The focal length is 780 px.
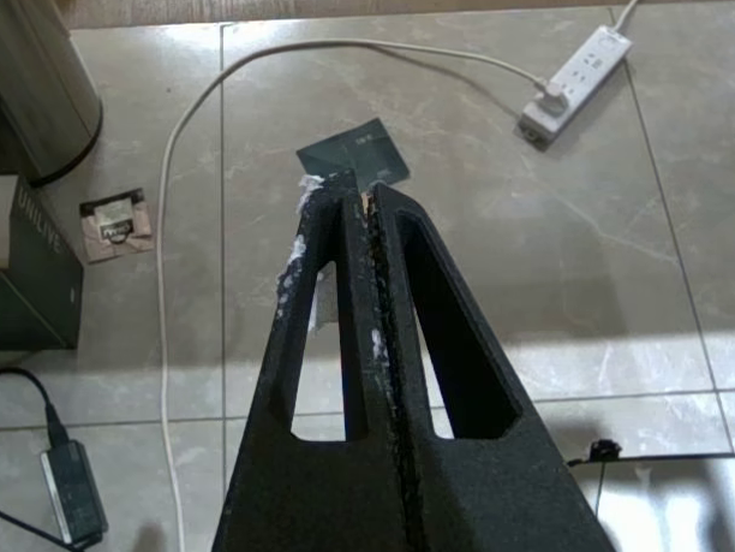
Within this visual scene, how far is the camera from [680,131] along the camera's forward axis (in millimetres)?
1170

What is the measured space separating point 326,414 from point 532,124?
0.513 meters

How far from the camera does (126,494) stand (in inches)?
36.47

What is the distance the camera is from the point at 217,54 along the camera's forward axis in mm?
1177

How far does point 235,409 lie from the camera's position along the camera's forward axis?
0.953 meters

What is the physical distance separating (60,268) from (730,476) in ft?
2.456

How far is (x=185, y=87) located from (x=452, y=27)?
42.9cm

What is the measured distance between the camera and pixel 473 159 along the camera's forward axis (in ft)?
3.710

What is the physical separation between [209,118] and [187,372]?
387 millimetres

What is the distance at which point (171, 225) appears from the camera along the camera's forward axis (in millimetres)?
1062

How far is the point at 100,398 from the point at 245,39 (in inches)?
23.41

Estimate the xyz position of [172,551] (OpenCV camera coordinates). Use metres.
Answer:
(-0.233, 0.321, 0.907)

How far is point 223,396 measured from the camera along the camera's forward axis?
97.8 cm

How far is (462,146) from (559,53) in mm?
233

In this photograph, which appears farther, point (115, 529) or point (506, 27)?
point (506, 27)

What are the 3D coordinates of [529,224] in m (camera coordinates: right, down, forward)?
(0.216, -0.075, 1.098)

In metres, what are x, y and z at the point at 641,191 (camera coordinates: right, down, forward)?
(0.379, -0.121, 1.127)

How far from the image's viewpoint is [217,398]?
3.204ft

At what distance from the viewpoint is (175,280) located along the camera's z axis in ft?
3.386
